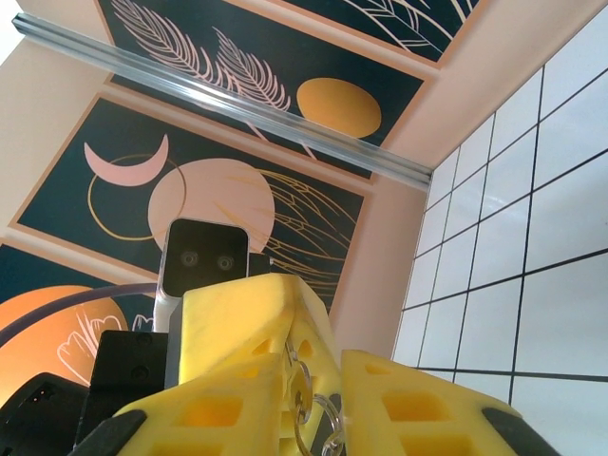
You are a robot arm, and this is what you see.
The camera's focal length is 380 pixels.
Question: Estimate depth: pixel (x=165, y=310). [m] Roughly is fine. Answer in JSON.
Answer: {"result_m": 0.18}

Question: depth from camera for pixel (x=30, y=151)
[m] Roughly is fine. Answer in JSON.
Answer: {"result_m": 0.74}

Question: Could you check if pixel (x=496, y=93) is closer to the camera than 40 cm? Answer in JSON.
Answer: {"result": false}

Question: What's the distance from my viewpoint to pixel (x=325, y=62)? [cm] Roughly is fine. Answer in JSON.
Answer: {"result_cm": 66}

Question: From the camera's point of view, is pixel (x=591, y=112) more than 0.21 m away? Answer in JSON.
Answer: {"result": true}

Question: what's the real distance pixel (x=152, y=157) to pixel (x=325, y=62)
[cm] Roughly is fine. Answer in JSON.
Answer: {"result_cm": 40}

